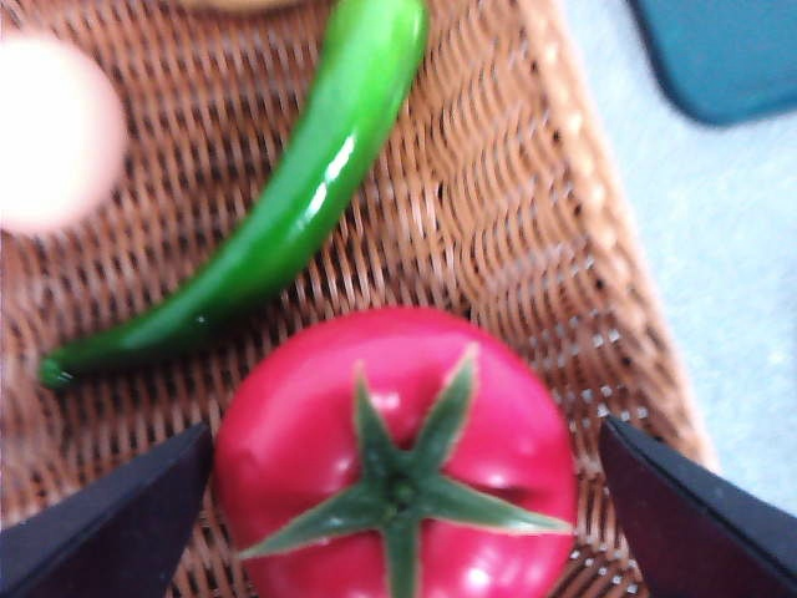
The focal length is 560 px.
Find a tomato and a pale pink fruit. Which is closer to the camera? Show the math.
Tomato: at (399, 450), depth ≈ 11.2 cm
Pale pink fruit: at (49, 132), depth ≈ 15.1 cm
Comparison: 11.2 < 15.1
Closer to the camera: tomato
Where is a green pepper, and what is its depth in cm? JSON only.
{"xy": [299, 188], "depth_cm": 16.7}
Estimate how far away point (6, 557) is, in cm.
7.4
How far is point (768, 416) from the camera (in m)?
0.208
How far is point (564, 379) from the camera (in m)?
0.163
